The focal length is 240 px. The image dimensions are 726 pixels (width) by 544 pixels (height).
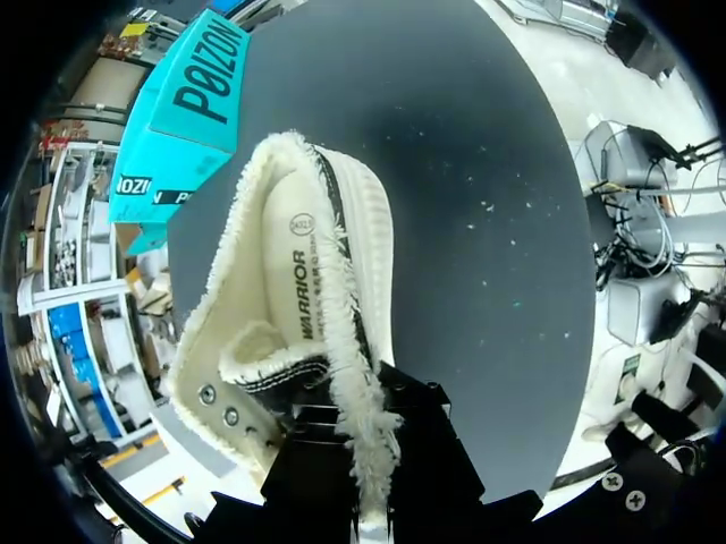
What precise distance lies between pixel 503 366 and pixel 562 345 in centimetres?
6.4

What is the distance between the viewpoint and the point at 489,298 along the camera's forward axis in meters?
0.190

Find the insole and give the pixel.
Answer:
[301,285]

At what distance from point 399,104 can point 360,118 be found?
0.147 feet

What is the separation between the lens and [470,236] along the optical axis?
0.191 meters

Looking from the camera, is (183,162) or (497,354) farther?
(183,162)

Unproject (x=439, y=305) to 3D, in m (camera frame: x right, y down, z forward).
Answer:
(0.062, 0.024, 0.206)

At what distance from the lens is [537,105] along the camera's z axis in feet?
0.490

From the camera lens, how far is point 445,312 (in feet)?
0.672

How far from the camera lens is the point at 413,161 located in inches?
7.91

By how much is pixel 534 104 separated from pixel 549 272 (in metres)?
0.172

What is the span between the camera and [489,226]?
185 millimetres

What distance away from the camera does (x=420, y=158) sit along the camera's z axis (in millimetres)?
199

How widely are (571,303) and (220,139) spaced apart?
1.508ft

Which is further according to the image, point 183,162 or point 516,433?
point 183,162

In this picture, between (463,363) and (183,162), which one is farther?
(183,162)

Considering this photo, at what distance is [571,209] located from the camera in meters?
0.154

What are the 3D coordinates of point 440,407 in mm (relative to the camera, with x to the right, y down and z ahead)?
(27, 50, 81)
